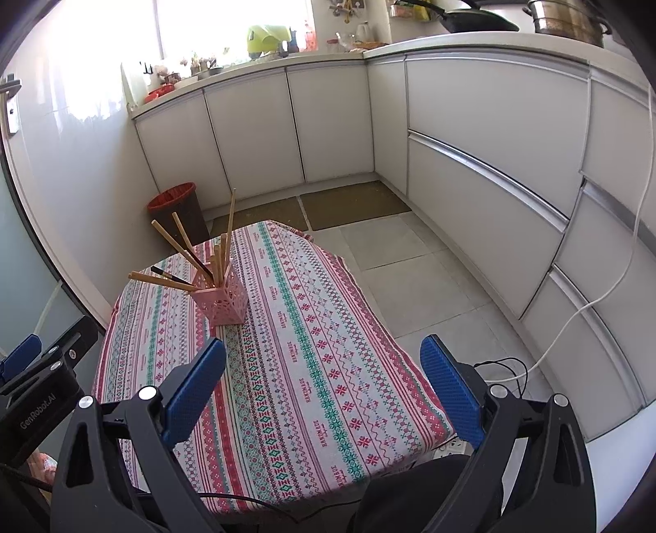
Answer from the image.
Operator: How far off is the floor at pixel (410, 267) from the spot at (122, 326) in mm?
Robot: 930 millimeters.
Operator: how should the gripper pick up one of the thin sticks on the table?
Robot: Pinch it gently, lift along its length
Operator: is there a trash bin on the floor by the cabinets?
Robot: Yes, a dark bin is standing by the cabinets.
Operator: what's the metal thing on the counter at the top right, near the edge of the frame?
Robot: It's a shiny metal cooking pot.
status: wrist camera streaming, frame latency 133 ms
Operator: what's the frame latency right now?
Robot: 133 ms
